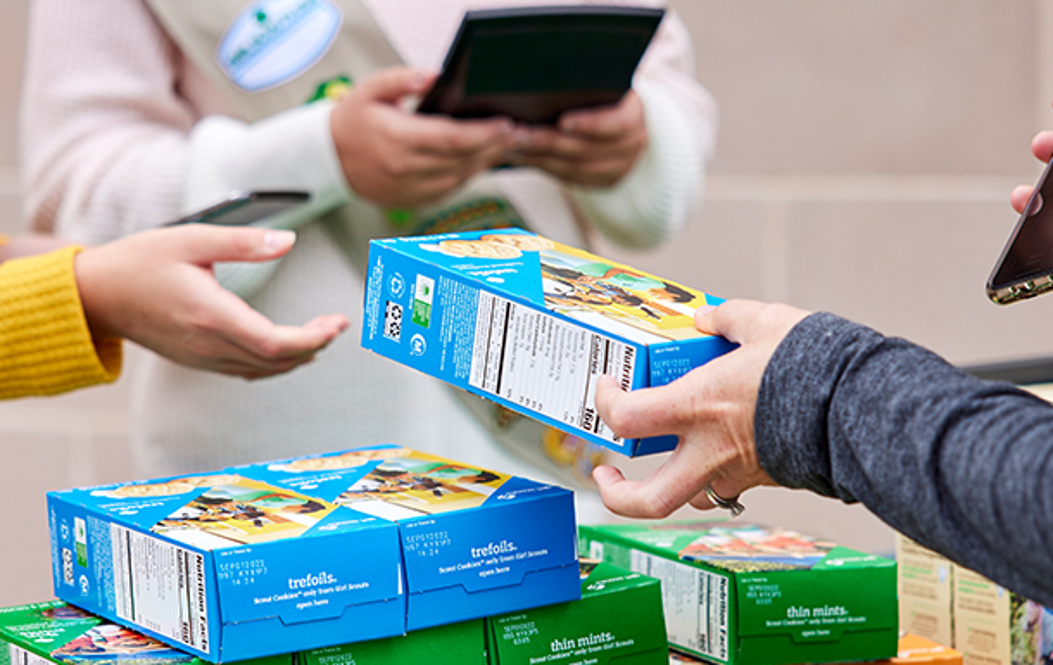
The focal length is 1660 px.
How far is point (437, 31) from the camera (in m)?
1.229
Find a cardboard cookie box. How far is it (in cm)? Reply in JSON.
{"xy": [532, 323], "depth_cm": 79.1}
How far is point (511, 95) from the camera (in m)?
1.145
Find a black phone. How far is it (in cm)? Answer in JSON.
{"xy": [245, 208], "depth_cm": 106.1}
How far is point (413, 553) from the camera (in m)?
0.796
